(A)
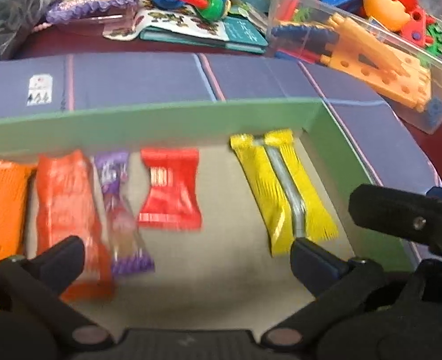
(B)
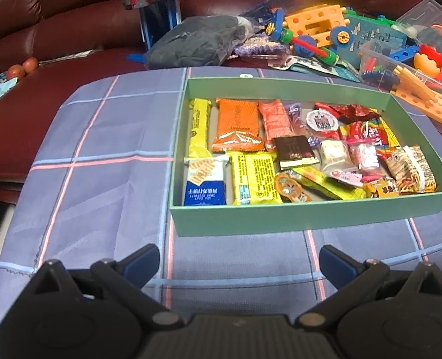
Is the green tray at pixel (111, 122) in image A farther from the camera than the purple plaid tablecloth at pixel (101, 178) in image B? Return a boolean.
false

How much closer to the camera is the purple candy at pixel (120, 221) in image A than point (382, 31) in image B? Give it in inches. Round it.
17 inches

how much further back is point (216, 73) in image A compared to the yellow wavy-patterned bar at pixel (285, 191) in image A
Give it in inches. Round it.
4 inches

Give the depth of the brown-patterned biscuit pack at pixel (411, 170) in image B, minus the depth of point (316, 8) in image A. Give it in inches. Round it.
-7 inches

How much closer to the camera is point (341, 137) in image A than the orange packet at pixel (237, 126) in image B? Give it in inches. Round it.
2 inches

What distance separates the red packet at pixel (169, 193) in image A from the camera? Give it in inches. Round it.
10 inches

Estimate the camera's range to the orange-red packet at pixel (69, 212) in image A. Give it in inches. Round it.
9 inches

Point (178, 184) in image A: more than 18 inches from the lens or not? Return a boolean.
false

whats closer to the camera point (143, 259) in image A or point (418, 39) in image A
point (143, 259) in image A

